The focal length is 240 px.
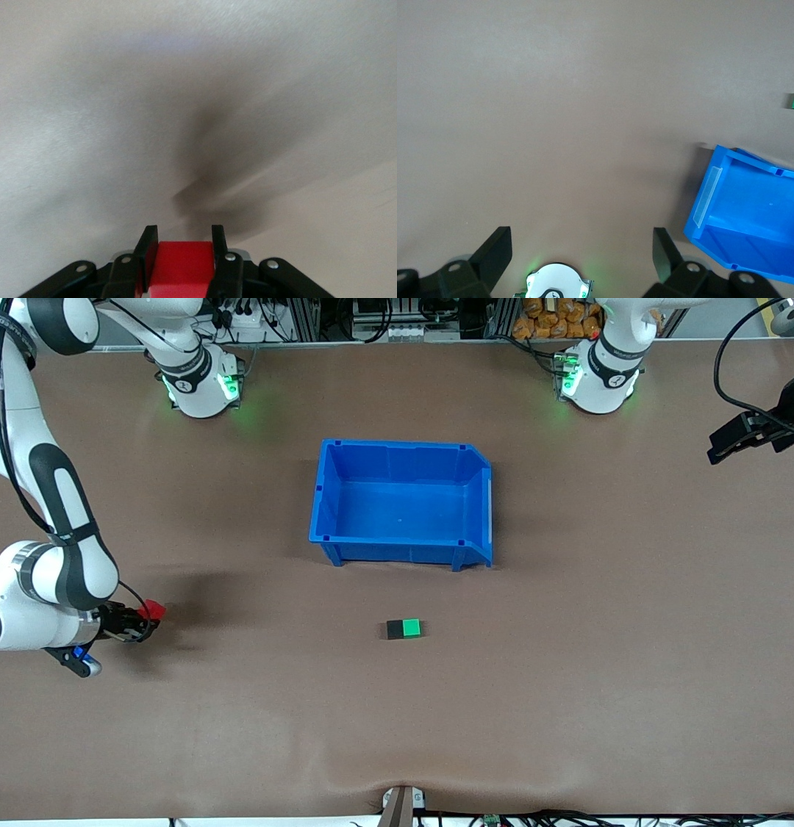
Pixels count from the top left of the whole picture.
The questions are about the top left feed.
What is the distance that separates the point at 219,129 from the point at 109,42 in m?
0.079

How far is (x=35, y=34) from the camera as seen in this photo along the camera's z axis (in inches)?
5.01

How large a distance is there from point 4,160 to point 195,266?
143 mm

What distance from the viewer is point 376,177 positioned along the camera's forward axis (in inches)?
6.35

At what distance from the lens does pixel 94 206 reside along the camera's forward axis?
0.569ft

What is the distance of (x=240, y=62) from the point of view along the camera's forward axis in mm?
133

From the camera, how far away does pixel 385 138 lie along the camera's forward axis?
5.91 inches

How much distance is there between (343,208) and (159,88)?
0.153 m

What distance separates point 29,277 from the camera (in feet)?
0.668

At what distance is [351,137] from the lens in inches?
5.91

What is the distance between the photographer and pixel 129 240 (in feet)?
0.611

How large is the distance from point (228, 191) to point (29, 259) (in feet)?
0.569

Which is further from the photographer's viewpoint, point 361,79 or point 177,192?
point 177,192

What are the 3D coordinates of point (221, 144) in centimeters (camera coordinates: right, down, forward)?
(1.4, -0.3, 15.3)

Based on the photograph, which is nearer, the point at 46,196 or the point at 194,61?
the point at 194,61

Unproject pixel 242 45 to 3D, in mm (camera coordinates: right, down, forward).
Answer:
(23, -56, 129)
